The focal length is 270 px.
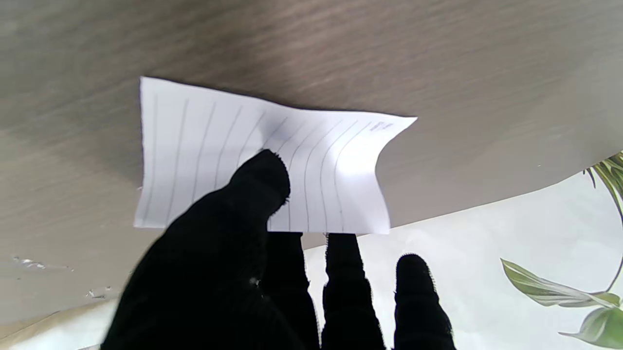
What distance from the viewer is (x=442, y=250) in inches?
14.04

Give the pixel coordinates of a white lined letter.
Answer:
[221,139]

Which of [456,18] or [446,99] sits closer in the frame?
[456,18]

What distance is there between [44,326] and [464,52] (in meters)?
0.70

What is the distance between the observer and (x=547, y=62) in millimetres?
105

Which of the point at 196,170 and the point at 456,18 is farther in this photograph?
the point at 196,170

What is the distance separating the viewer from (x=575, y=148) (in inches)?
8.73

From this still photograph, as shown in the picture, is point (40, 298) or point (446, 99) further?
point (40, 298)

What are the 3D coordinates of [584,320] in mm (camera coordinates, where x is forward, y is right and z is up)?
(296, 322, -160)

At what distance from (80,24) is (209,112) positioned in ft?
0.13

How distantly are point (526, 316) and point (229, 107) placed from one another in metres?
0.41

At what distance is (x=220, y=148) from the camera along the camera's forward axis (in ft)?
0.36

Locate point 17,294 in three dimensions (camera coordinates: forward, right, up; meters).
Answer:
(0.257, -0.283, -0.114)

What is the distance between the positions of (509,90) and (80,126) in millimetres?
167

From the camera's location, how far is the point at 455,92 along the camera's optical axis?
0.359 ft

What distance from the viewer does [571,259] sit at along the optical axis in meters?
0.32

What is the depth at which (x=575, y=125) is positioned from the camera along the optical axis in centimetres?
17.3

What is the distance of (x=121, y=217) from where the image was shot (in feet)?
0.48
